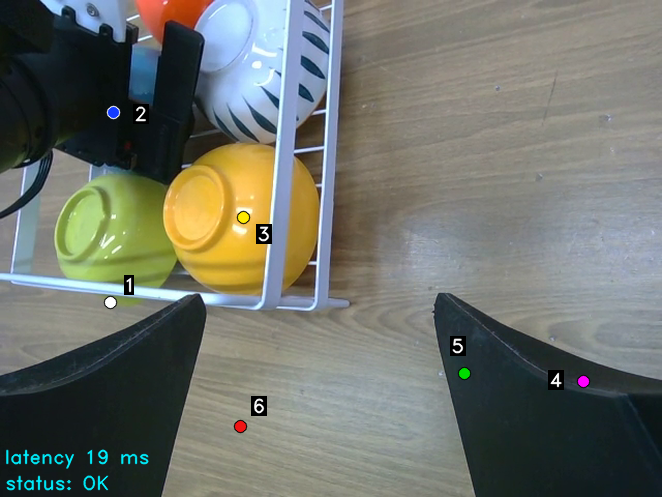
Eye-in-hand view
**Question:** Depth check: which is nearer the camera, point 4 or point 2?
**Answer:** Point 4.

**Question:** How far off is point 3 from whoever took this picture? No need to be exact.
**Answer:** 24cm.

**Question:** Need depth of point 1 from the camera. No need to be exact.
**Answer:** 43cm.

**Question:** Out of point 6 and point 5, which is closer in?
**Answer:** Point 5.

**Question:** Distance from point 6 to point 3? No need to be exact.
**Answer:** 20cm.

